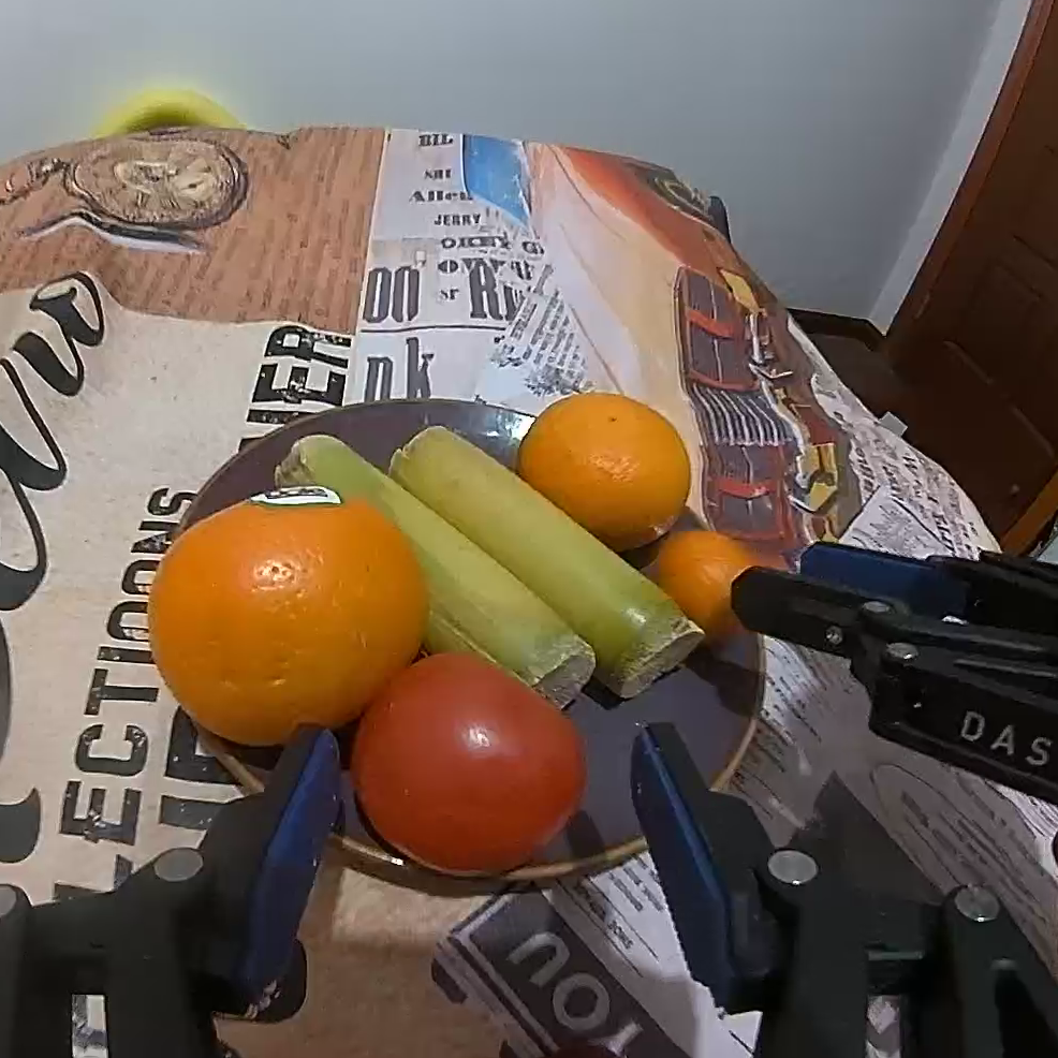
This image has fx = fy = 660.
0.9 inches wide hole, the tomato pass or not
a: No b: Yes
a
Find which of the plate and the tomato lies farther from the camera.
a: the plate b: the tomato
a
Length of the straight line joining the large orange at (290,620) and the tomato at (469,760)?
a: 1 inch b: 3 inches c: 2 inches
c
